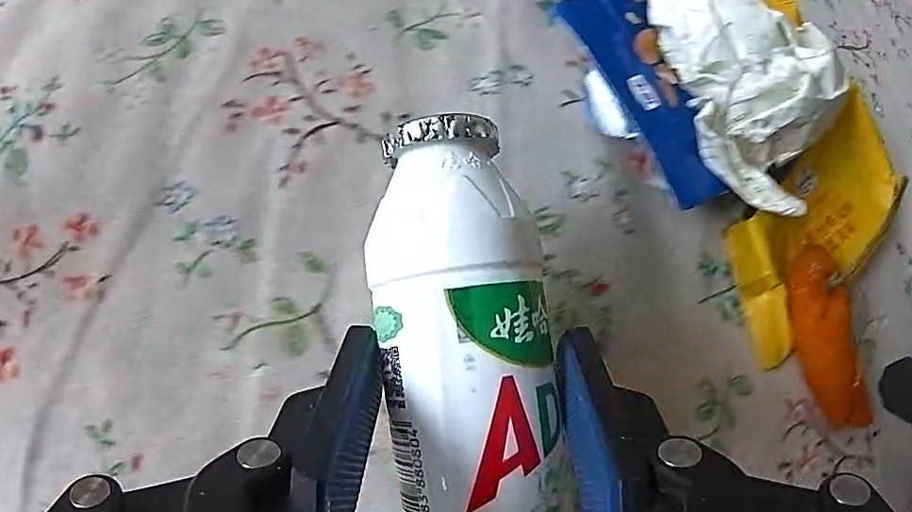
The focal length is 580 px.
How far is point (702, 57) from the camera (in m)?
0.183
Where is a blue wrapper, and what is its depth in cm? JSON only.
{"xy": [623, 89], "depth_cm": 18.6}
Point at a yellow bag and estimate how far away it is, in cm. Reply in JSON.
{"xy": [831, 211], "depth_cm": 20.1}
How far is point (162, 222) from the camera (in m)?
0.140
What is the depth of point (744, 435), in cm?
15.9
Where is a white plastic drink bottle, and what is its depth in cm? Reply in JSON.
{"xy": [472, 371], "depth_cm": 9.4}
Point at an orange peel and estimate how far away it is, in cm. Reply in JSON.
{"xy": [826, 334], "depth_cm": 16.5}
